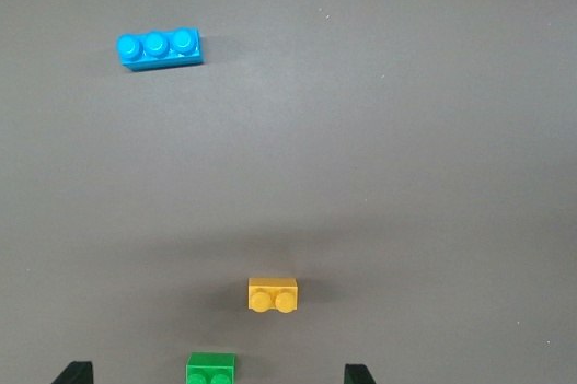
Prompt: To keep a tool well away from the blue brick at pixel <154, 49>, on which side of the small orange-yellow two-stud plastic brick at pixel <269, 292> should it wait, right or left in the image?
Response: Right.

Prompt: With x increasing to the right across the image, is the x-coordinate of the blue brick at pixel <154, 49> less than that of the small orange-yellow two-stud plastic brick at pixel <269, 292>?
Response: Yes.

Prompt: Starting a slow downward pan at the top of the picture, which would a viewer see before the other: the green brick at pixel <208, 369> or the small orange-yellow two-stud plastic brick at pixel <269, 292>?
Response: The small orange-yellow two-stud plastic brick.

